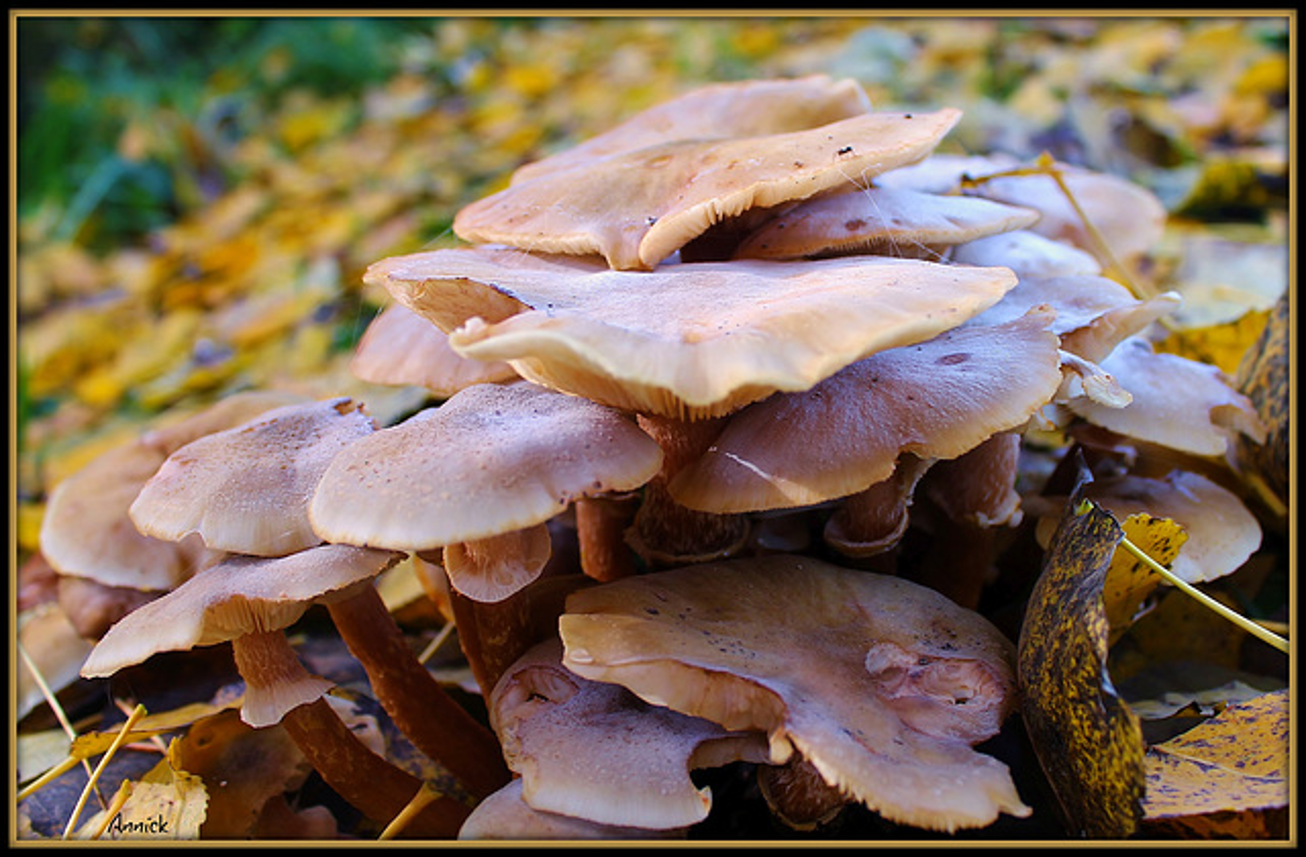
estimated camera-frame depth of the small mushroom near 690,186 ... 18.3 cm
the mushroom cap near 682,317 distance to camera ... 15.2 cm
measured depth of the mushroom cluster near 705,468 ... 16.8 cm
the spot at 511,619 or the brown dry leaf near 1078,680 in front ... the brown dry leaf near 1078,680
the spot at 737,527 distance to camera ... 19.3 cm
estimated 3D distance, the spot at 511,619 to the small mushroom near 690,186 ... 7.3 cm
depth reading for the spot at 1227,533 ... 19.6 cm
